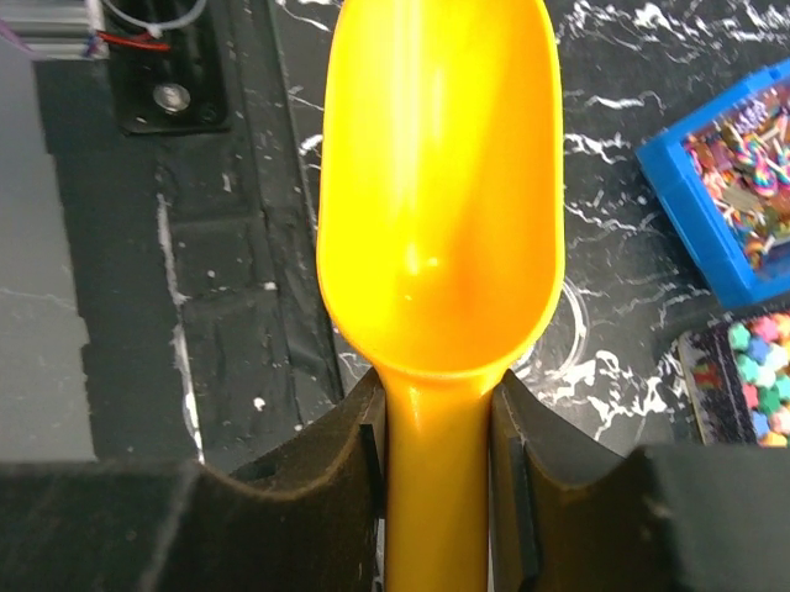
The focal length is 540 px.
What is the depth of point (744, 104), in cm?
41.3
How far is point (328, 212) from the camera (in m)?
0.13
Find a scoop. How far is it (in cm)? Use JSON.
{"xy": [441, 181], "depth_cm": 14.6}
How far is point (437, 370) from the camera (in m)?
0.11
